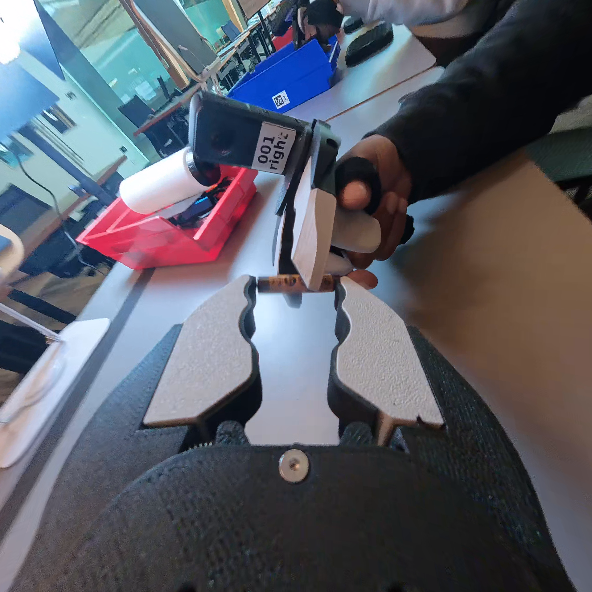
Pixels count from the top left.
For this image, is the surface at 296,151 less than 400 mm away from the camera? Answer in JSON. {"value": true}
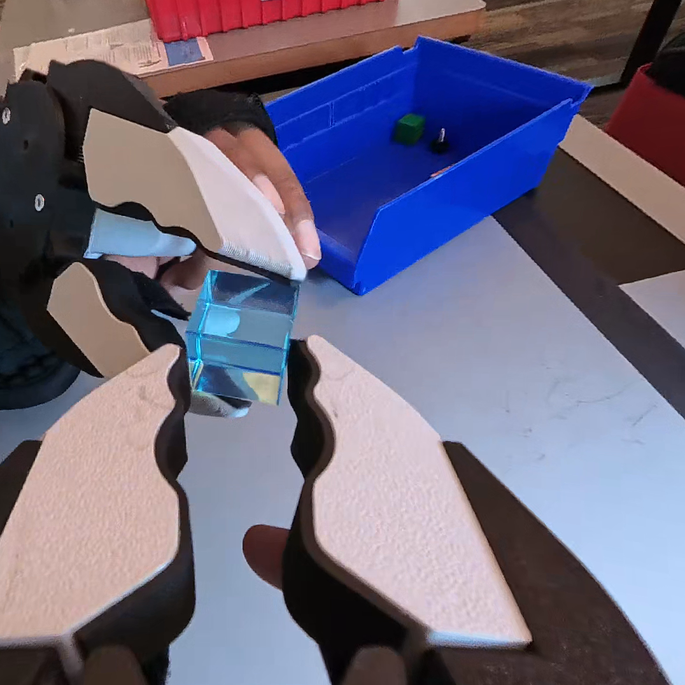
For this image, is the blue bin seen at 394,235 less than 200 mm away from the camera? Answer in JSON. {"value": false}
